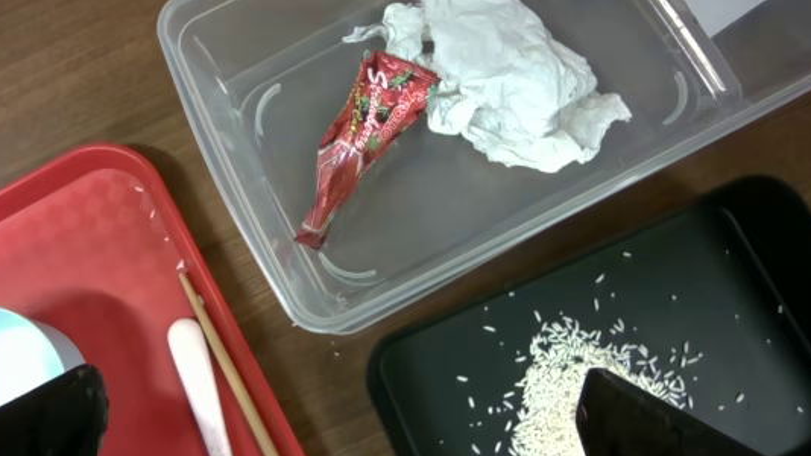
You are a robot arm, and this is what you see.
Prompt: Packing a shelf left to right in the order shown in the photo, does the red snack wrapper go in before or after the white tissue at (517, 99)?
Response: Before.

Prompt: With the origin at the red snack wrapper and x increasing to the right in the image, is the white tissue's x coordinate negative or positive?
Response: Positive.

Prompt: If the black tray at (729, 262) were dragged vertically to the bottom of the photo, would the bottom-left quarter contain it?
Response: No.

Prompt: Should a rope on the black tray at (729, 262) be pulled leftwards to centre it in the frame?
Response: Yes.

